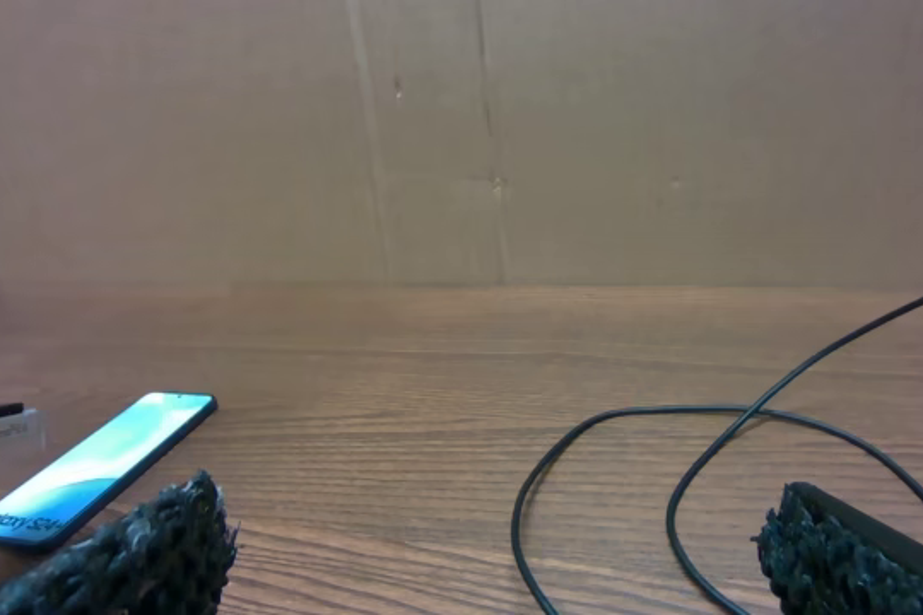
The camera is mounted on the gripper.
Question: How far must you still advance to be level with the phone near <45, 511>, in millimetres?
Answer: 199mm

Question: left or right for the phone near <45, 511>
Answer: left

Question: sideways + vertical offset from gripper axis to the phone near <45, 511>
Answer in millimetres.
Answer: 308mm to the left; 203mm down

